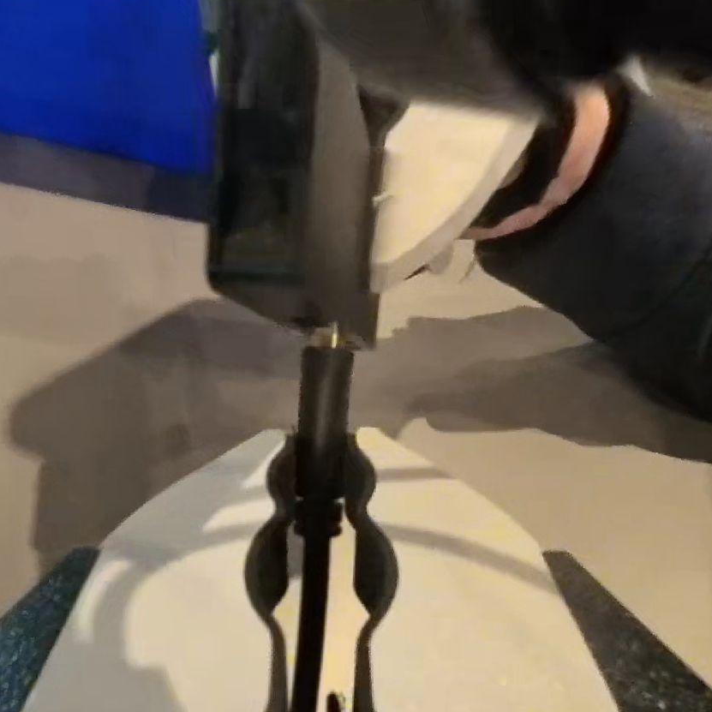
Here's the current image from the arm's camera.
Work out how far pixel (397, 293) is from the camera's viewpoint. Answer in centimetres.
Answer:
About 35.7 centimetres from the camera.
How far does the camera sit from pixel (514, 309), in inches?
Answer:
Approximately 14.6 inches.
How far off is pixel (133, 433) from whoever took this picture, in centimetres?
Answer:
The camera is 25.8 centimetres from pixel (133, 433).
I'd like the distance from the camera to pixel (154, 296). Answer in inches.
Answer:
The camera is 12.3 inches from pixel (154, 296).
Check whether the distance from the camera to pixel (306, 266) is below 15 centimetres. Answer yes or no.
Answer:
Yes
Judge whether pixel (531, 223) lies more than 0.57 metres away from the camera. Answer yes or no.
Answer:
No
